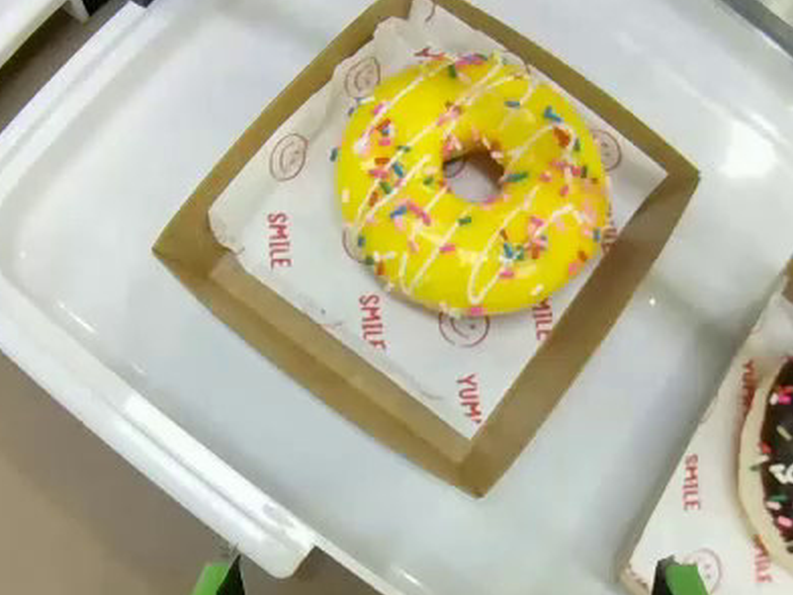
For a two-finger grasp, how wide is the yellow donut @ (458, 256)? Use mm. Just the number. 88
